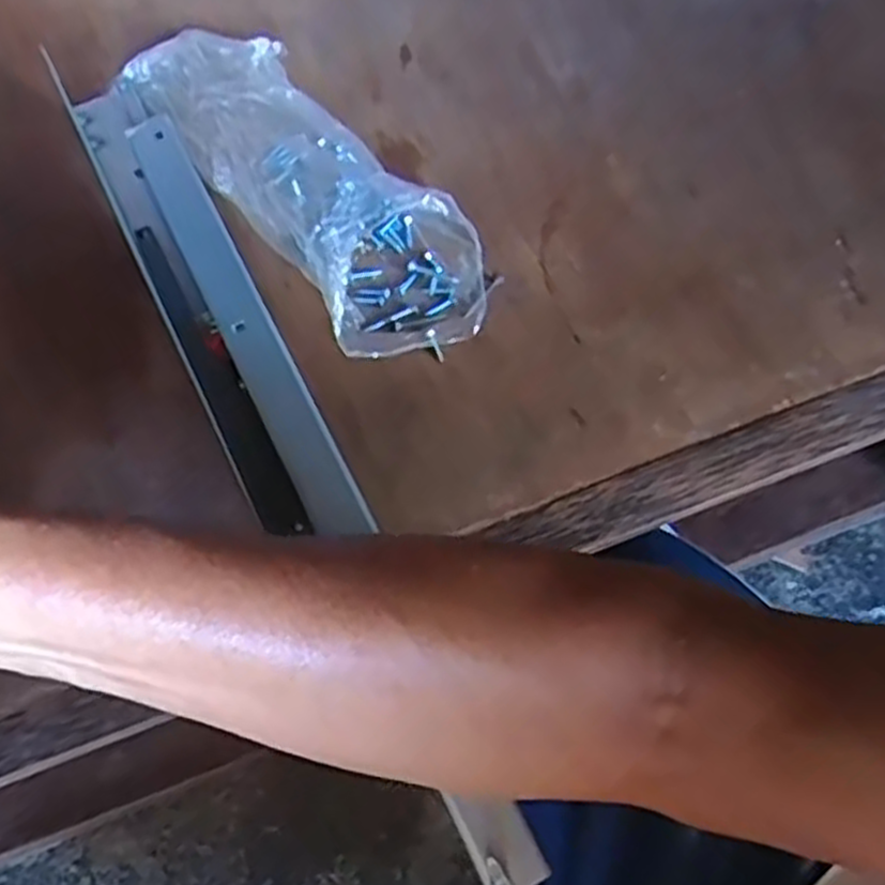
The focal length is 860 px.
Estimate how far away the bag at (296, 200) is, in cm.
47.6
